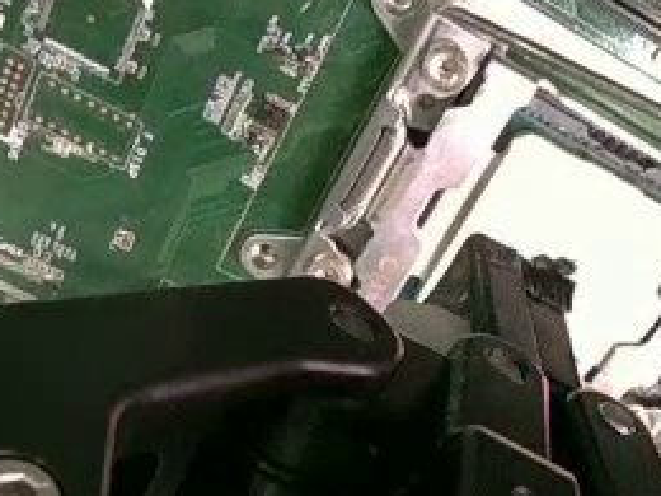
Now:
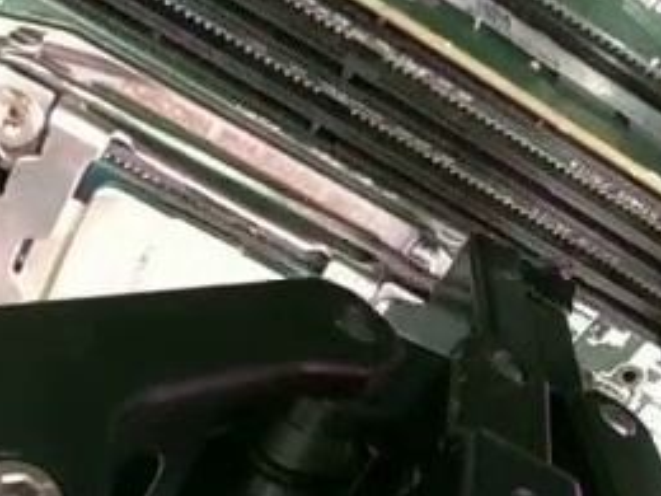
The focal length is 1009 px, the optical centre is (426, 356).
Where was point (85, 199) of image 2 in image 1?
[500, 149]
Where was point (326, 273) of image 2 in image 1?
out of view
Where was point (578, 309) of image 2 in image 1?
out of view
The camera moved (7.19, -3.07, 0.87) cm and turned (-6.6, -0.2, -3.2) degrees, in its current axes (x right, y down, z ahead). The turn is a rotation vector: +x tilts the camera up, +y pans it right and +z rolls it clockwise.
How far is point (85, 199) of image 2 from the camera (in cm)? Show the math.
In image 1: (500, 149)
Lens distortion: small
Without the rotation = (500, 149) rotated by (6.6, 0.2, 3.2) degrees = (521, 29)
Shift in x = 521 - 85 = 436 px
Pixels from centre = 521 - 426 = 95 px
Depth = (focal length * move right - pixels from centre * move ahead) / shift = (1009 * 7.19 - 95 * 0.87) / 436 = (7254.71 - 82.65) / 436 = 7172.06 / 436 = 16.4 cm
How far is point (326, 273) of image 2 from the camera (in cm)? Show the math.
In image 1: out of view, so can't triangulate
Depth by eye ≈ 17.1 cm
